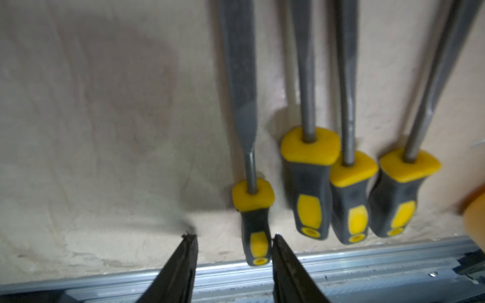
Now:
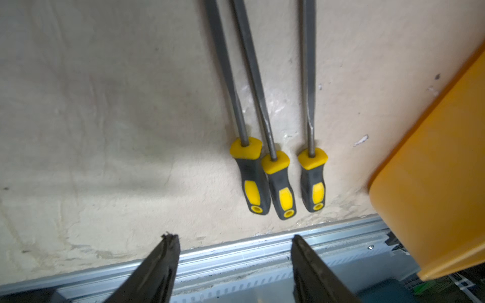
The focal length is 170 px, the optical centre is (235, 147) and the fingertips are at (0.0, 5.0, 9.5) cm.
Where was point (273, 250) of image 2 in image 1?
[309, 269]
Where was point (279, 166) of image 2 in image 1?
[358, 175]
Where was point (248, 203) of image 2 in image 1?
[298, 223]
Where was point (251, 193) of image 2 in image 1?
[308, 211]
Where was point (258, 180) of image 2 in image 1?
[322, 195]
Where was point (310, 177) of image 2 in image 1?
[397, 193]
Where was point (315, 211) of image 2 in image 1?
[388, 236]
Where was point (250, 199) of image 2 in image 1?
[304, 218]
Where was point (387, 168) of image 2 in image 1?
out of view
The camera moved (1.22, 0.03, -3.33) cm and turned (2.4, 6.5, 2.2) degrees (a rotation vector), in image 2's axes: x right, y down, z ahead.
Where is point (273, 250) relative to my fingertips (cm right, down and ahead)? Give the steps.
Same point in image 1: (309, 269)
Lens distortion: small
Without the rotation = (309, 269) rotated by (-2.4, -6.5, -2.2) degrees = (294, 272)
Parallax in y = 272 - 250 = 22 px
Pixels from centre = 272 - 147 = 125 px
Depth = (focal length * move down - pixels from centre * move ahead) / parallax = (170 * 0.03 - 125 * (-3.33)) / 22 = (5.1 - (-416.25)) / 22 = 421.35 / 22 = 19.2 cm
Right of the camera ≈ 4.2 cm
Down from the camera ≈ 11.0 cm
Offset = (right, down, depth) - fingertips = (4.2, 11.0, 19.2) - (0.0, 5.0, 9.5) = (4.2, 6.0, 9.7) cm
Between the fingers? no
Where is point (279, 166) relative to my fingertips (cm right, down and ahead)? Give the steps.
Same point in image 1: (358, 175)
Lens distortion: small
Without the rotation = (358, 175) rotated by (-2.4, -6.5, -2.2) degrees = (332, 176)
Parallax in x = 332 - 279 = 53 px
Pixels from centre = 332 - 235 = 97 px
Depth = (focal length * move right - pixels from centre * move ahead) / parallax = (170 * 1.22 - 97 * (-3.33)) / 53 = (207.4 - (-323.01)) / 53 = 530.41 / 53 = 10.0 cm
Right of the camera = (x - centre x) * depth / focal length = (279 - 235) * 10.0 / 170 = 2.6 cm
Down from the camera = (y - centre y) * depth / focal length = (166 - 147) * 10.0 / 170 = 1.1 cm
Offset = (right, down, depth) - fingertips = (2.6, 1.1, 10.0) - (0.0, 5.0, 9.5) = (2.6, -3.9, 0.5) cm
Between the fingers? no
